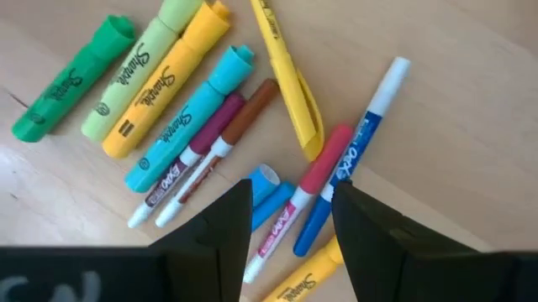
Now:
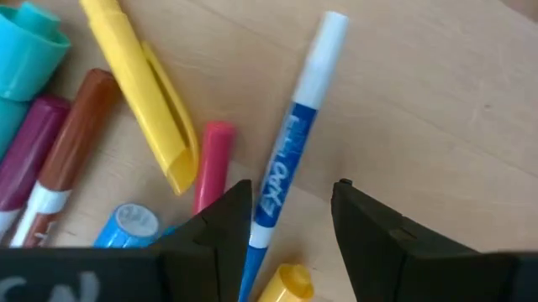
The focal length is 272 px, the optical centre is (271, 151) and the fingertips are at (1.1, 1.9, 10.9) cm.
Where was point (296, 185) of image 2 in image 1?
[362, 163]
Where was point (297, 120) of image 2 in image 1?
[367, 122]
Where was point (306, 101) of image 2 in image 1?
[375, 111]
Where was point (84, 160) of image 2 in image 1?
[244, 131]
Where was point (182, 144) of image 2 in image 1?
[315, 131]
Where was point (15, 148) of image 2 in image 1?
[213, 118]
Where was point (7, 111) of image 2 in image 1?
[216, 98]
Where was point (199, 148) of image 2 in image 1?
[325, 136]
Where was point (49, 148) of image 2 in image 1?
[229, 121]
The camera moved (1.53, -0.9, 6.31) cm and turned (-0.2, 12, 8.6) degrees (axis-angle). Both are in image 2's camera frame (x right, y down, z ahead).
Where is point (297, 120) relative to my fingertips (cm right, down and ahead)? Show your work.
In image 1: (367, 122)
Lens distortion: small
Corrected for the turn = (367, 122) rotated by (0.2, -12, -8.6) degrees = (302, 113)
Parallax in y = 113 - 120 = -7 px, too small to triangulate
Estimated depth ~ 10.1 cm
Right of the camera = (x - centre x) * depth / focal length = (297 - 271) * 10.1 / 272 = 1.0 cm
Down from the camera = (y - centre y) * depth / focal length = (120 - 151) * 10.1 / 272 = -1.2 cm
From the fingertips = (right, down, depth) - fingertips = (1.0, -1.2, 10.1) - (1.1, 1.9, 10.9) = (-0.1, -3.1, -0.8) cm
Between the fingers? no
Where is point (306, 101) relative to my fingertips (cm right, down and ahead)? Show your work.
In image 1: (375, 111)
Lens distortion: small
Corrected for the turn = (375, 111) rotated by (0.2, -12, -8.6) degrees = (307, 102)
Parallax in x = 307 - 306 = 1 px, too small to triangulate
Estimated depth ~ 10.0 cm
Right of the camera = (x - centre x) * depth / focal length = (306 - 271) * 10.0 / 272 = 1.3 cm
Down from the camera = (y - centre y) * depth / focal length = (101 - 151) * 10.0 / 272 = -1.8 cm
From the fingertips = (right, down, depth) - fingertips = (1.3, -1.8, 10.0) - (1.1, 1.9, 10.9) = (0.2, -3.7, -0.9) cm
Between the fingers? no
